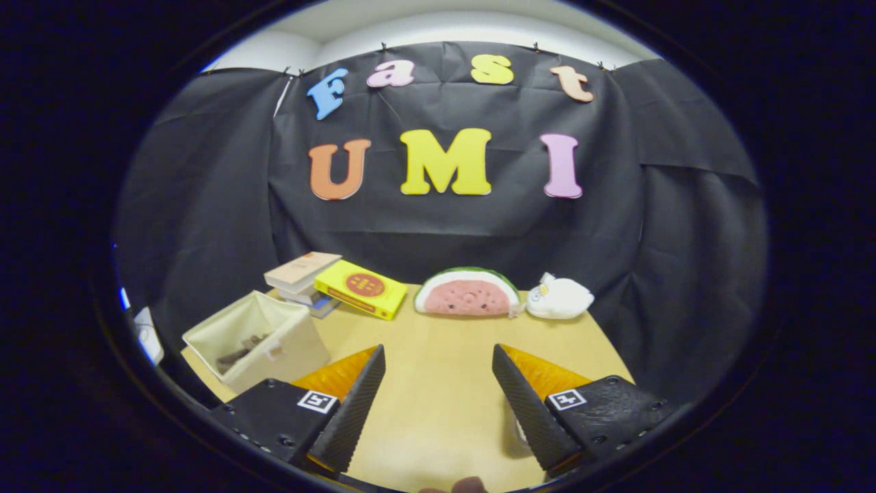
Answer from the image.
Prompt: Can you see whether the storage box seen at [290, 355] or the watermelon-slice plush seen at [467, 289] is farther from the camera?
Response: The watermelon-slice plush.

